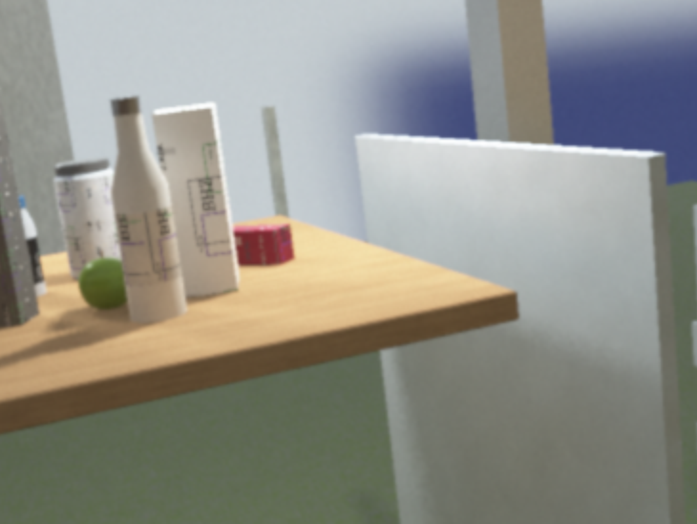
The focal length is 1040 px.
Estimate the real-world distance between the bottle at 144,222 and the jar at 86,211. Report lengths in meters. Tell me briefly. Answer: The bottle at 144,222 and the jar at 86,211 sit about 0.31 m from each other.
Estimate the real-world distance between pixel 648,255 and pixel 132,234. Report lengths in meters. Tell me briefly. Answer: Pixel 648,255 and pixel 132,234 sit about 0.53 m from each other.
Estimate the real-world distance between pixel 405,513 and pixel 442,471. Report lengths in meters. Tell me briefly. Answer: Pixel 405,513 and pixel 442,471 sit about 0.23 m from each other.
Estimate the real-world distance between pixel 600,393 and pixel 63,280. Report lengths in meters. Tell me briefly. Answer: Pixel 600,393 and pixel 63,280 sit about 0.71 m from each other.
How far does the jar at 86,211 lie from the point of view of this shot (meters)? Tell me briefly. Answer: The jar at 86,211 is at a depth of 1.34 m.
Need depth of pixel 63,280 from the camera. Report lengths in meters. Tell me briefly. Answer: Relative to the camera, pixel 63,280 sits at a depth of 1.38 m.
